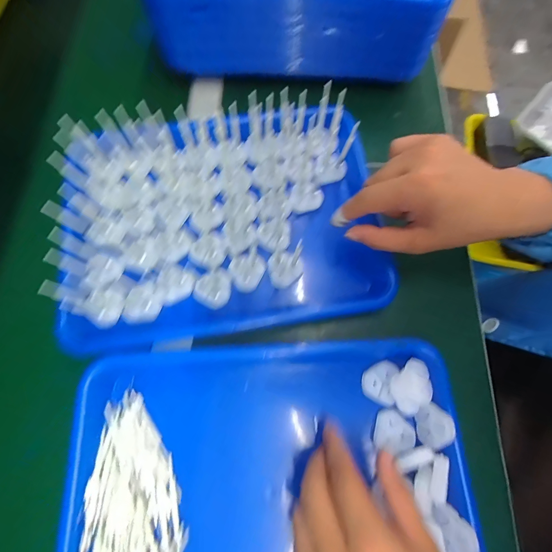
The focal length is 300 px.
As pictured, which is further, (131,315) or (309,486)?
(131,315)

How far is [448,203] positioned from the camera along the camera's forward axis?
0.239 meters

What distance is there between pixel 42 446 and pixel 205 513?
688 mm

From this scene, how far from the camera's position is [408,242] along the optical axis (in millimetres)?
265

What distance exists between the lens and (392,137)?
426 mm

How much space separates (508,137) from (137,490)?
79.7 cm

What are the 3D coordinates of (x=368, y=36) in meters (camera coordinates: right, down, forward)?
(0.102, -0.266, 0.337)

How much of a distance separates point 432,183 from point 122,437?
0.336m

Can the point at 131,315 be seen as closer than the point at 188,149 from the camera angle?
Yes

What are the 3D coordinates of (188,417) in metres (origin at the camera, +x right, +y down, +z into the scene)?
(-0.082, 0.133, 0.284)

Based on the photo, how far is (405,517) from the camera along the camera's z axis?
20.5cm

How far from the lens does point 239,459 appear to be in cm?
28.1

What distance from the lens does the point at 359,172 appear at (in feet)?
1.189

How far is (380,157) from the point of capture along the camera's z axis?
443 mm

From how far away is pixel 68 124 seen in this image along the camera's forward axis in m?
0.295

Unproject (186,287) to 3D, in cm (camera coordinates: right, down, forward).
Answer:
(-9.3, 1.2, 31.4)

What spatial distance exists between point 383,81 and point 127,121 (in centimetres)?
31.1

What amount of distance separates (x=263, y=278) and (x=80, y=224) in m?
0.192

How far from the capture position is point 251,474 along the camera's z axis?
27.9 cm

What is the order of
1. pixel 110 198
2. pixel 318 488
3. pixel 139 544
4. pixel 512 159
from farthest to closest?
pixel 512 159, pixel 110 198, pixel 139 544, pixel 318 488

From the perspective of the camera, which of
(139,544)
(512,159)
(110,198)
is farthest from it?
(512,159)

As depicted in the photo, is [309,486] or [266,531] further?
[266,531]

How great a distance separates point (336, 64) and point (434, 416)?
1.322 ft
